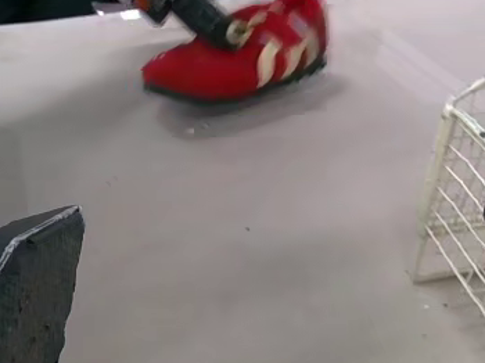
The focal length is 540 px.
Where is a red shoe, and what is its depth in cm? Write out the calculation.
Position in the image: (283, 49)
Endpoints: (164, 94), (325, 19)
Size in pixels = √((325 - 164)² + (94 - 19)²) = 178 px
Actual size ≈ 14.5 cm
Distance from the camera = focal length · actual size / size in pixels = 540 · 14.5 / 178 = 44.0 cm
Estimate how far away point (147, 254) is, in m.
0.29
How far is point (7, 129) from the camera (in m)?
0.40
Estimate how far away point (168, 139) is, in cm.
38.4
